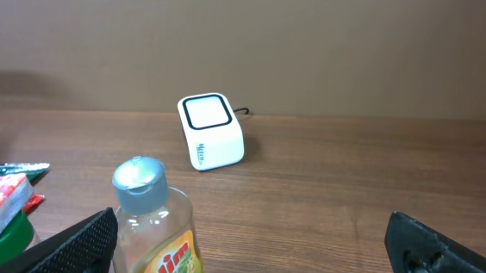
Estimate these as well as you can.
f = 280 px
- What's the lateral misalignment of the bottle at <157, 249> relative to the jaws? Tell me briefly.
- Roughly 61mm left for the bottle at <157, 249>.
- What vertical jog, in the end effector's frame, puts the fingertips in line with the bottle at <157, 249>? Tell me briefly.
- It's 79mm down.
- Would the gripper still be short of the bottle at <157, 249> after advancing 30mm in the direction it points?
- Yes.
